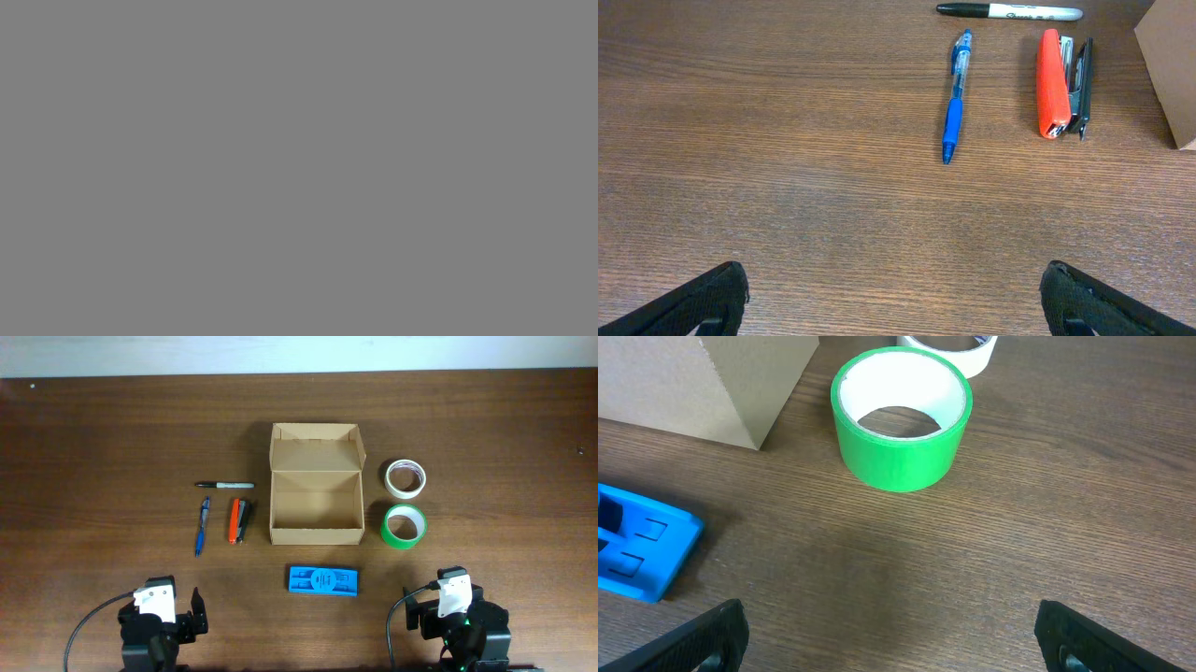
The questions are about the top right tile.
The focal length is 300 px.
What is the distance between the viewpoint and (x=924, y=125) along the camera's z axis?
244 mm

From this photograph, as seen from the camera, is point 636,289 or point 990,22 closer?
point 636,289

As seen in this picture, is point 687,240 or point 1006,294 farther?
point 687,240

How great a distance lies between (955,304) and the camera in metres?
0.184

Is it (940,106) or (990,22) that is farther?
(990,22)

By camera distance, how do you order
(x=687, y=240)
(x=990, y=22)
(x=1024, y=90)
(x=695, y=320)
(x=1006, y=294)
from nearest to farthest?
(x=695, y=320) → (x=1006, y=294) → (x=687, y=240) → (x=1024, y=90) → (x=990, y=22)

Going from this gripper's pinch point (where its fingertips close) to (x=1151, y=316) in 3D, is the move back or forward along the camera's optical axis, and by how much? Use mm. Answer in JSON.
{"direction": "back", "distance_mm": 34}

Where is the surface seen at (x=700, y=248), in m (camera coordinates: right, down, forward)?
(-0.137, 0.056, 0.208)

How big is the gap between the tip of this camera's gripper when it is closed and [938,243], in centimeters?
11.1

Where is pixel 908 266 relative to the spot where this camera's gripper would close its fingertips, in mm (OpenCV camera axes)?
(7, 29, 100)

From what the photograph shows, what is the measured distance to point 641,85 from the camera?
0.283 m

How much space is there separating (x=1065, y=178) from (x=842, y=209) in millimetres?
162

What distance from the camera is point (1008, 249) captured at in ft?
0.645

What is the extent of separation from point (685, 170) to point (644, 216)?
0.138 ft

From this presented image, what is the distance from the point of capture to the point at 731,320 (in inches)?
3.41

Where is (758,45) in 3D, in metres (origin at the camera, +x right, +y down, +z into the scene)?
(-0.139, -0.123, 0.300)

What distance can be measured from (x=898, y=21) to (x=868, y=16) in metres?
0.033

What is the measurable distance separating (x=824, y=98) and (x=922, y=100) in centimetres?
8.6

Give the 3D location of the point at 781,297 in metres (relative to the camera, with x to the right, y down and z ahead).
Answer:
(-0.074, 0.082, 0.191)

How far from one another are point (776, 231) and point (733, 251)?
0.032m

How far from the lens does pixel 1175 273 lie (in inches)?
7.25

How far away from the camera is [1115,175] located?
216 millimetres

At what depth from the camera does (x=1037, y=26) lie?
28.9 centimetres

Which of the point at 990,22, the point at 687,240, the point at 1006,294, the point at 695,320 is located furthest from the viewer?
the point at 990,22

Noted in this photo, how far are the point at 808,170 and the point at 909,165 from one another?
0.077m

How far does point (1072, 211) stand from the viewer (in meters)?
0.206

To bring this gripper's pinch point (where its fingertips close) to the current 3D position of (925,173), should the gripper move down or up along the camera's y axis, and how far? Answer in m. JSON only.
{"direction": "up", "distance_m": 0.030}
